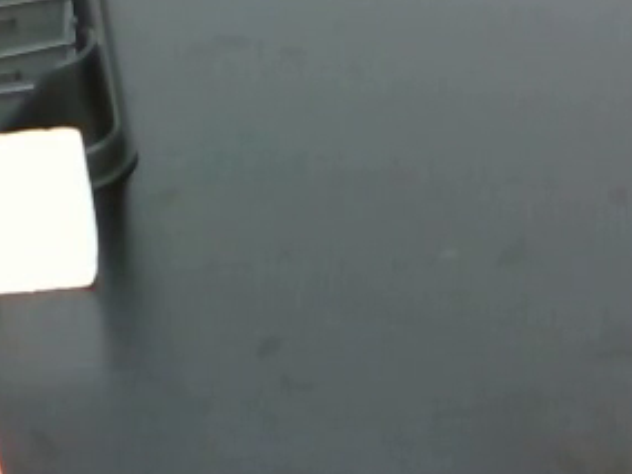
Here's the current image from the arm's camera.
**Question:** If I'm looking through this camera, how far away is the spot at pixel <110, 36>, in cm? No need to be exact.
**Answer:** Approximately 45 cm.

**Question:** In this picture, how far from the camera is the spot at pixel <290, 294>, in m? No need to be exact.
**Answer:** Looks like 0.36 m.

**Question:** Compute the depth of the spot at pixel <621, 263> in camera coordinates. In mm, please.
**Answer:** Approximately 371 mm.

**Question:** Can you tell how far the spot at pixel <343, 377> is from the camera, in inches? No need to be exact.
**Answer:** 13 in or so.

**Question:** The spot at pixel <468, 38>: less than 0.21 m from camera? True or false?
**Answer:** False.

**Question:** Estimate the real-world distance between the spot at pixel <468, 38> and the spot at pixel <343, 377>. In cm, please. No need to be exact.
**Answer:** Just about 15 cm.

